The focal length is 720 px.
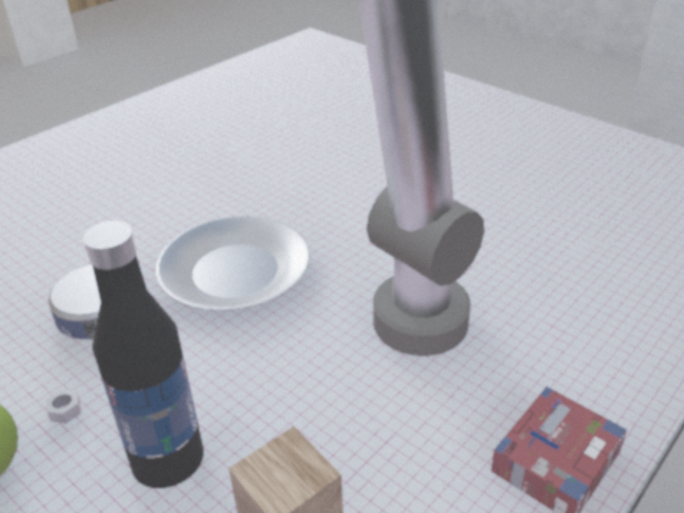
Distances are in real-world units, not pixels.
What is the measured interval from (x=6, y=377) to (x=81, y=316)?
0.085 metres

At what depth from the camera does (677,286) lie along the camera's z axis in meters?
0.766

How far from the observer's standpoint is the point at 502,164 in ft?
3.210

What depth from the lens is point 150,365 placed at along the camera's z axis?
51.2 centimetres

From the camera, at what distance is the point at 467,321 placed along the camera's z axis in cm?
69.9

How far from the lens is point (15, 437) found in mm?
594

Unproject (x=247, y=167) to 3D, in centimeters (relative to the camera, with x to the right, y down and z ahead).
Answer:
(-12.8, -12.2, 98.9)

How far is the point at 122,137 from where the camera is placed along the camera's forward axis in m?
1.066

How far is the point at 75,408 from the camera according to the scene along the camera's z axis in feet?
2.128

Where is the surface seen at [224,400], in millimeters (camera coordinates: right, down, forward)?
(-106, 130, 663)

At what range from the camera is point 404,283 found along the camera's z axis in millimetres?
673

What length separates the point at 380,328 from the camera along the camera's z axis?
0.703 metres

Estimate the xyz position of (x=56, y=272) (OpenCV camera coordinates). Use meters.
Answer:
(-0.317, 0.017, 0.818)
